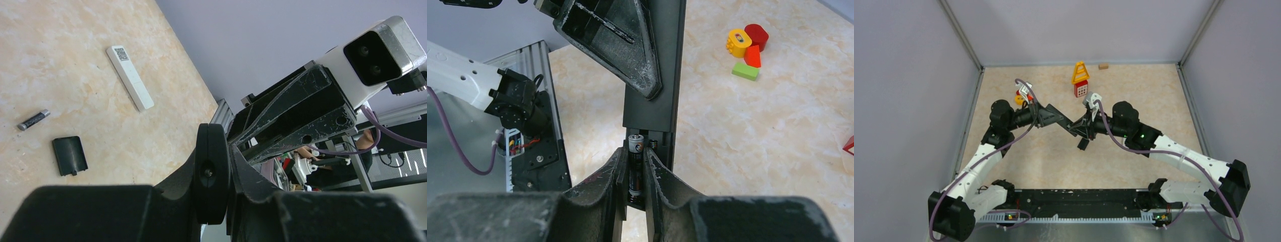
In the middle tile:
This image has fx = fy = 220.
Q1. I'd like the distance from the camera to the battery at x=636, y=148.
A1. 13.4 cm

